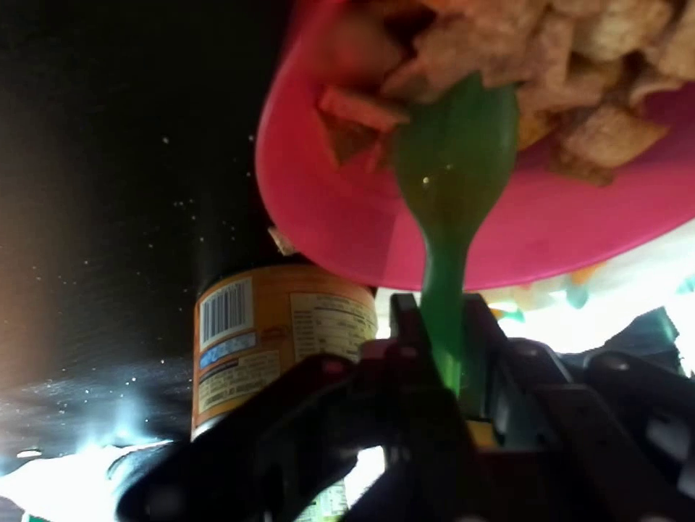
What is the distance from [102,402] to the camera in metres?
0.331

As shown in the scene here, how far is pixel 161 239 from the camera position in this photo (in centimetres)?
20.1

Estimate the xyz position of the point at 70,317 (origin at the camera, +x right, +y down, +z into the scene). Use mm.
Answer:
(-126, 26, 241)

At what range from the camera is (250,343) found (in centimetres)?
20.2

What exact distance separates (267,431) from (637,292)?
252 millimetres

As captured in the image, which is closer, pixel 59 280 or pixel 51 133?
pixel 51 133

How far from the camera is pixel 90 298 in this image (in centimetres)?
22.9

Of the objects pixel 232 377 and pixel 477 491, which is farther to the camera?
pixel 232 377

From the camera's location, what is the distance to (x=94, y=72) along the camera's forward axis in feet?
0.454

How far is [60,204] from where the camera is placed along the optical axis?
178 millimetres

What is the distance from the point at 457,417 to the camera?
9.5 centimetres

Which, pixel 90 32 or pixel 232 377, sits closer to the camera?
pixel 90 32

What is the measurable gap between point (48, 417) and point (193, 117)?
0.910 feet

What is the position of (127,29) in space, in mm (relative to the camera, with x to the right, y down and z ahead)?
(-54, -57, 130)

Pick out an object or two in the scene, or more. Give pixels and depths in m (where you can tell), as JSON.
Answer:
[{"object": "orange-labelled can", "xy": [286, 327], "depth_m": 0.205}, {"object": "green spoon", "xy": [452, 167]}]

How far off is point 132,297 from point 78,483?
326mm

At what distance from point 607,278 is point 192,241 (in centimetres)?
19.8

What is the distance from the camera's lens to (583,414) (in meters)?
0.096
